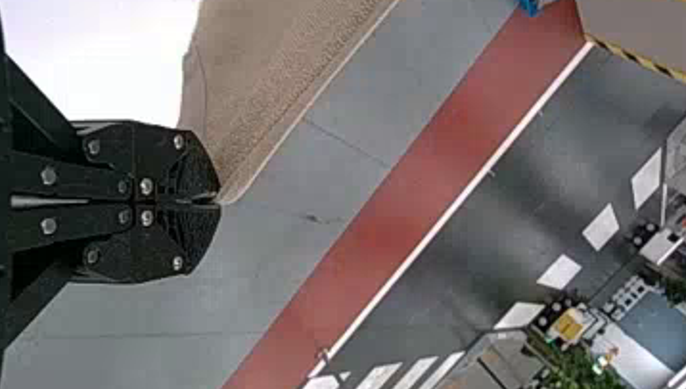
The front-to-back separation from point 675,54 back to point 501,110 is 0.50 m.
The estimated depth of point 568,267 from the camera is 6.43 m.
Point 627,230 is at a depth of 7.53 m.
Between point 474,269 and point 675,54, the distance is 2.46 m.
